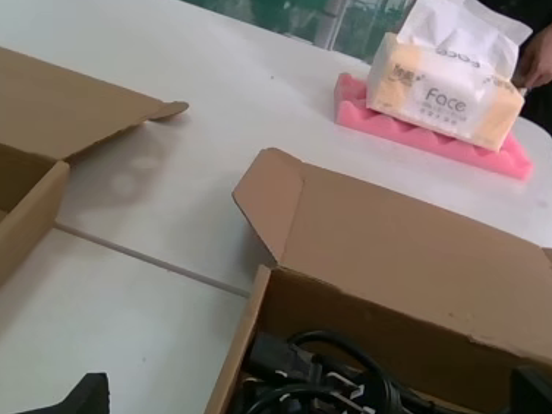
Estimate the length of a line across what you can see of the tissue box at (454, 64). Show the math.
Actual span ≈ 15.6 cm
Edge pixels: (383, 37), (515, 87)
Span in pixels = sqrt((515 - 383)^2 + (87 - 37)^2) = 141 px
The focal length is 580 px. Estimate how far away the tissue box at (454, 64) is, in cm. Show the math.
Distance = focal length * actual span / span in pixels = 580 * 15.6 / 141 = 64.2 cm
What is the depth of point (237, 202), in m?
0.357
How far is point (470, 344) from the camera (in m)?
0.331
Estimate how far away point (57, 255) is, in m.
0.364
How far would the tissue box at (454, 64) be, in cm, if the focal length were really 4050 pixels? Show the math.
Distance = focal length * actual span / span in pixels = 4050 * 15.6 / 141 = 448.1 cm
